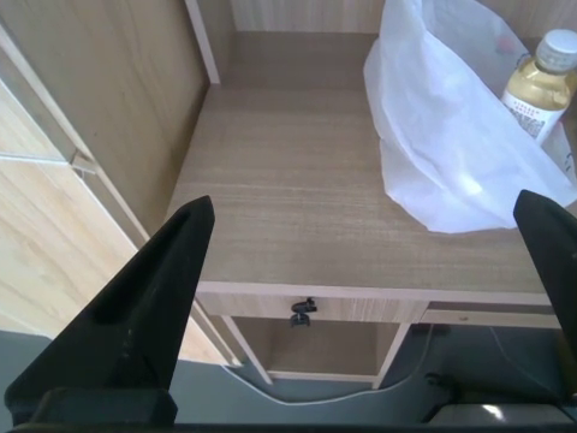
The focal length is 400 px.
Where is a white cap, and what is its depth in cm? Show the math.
Pixel: (561, 47)
Opposite edges: (550, 71), (571, 30)
Size in the image = sqrt((571 - 550)^2 + (71 - 30)^2) = 46 px
True size ≈ 4.2 cm
Depth = focal length * true size / size in the image = 400 * 4.2 / 46 = 36.5 cm
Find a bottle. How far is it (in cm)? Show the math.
Pixel: (543, 83)
Opposite edges: (522, 63), (571, 97)
Size in the image = sqrt((571 - 522)^2 + (97 - 63)^2) = 60 px
True size ≈ 5.8 cm
Depth = focal length * true size / size in the image = 400 * 5.8 / 60 = 38.7 cm
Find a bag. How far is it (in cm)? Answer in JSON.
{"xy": [463, 158], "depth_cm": 41.8}
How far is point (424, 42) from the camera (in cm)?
41.7
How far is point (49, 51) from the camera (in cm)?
32.4
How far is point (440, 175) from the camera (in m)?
0.43
